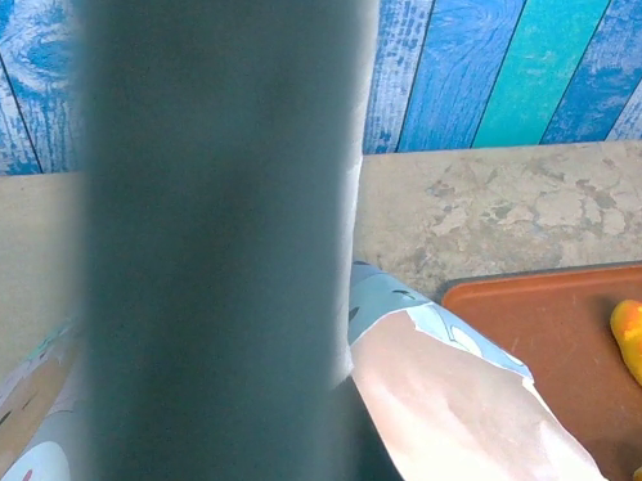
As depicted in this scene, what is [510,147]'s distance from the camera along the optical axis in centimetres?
61.3

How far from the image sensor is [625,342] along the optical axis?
0.399m

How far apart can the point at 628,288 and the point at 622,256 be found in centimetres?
4.5

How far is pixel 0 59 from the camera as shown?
1.351 feet

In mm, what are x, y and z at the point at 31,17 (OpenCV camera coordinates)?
(-233, -180, 393)

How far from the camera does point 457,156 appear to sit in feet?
1.853

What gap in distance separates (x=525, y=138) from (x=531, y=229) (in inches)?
6.30

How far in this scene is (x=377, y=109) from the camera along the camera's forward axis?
53.3cm

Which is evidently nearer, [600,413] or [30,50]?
[600,413]

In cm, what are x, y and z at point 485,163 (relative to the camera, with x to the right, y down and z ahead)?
(18.5, -8.6, 56.1)

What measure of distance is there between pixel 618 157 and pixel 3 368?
2.160 feet

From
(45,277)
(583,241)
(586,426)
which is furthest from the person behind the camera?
(583,241)

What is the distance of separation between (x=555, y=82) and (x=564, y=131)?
3.21 inches

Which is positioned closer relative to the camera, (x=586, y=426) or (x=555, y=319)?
(x=586, y=426)

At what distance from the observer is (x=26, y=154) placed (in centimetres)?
48.1

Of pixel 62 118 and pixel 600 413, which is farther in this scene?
pixel 62 118

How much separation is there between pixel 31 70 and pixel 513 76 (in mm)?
474

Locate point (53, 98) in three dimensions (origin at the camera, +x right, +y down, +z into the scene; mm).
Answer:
(-243, -129, 446)

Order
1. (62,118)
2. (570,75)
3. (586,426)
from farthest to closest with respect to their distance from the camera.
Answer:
(570,75) > (62,118) > (586,426)

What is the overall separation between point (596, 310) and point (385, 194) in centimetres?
21.8

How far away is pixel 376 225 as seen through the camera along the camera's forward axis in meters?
0.483

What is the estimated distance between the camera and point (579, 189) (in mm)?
550

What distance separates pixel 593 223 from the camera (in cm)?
51.8
